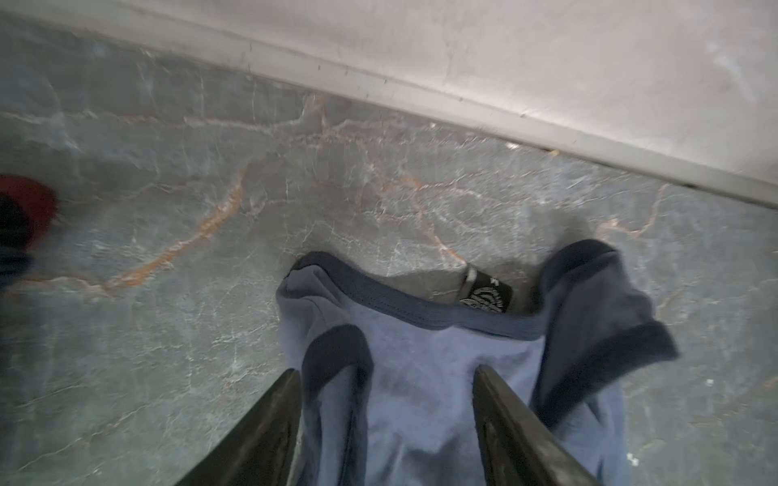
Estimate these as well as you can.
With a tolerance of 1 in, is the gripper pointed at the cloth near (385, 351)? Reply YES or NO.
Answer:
NO
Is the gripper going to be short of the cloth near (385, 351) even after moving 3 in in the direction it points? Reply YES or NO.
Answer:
NO
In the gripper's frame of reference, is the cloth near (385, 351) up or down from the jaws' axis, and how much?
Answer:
down 1.6 in
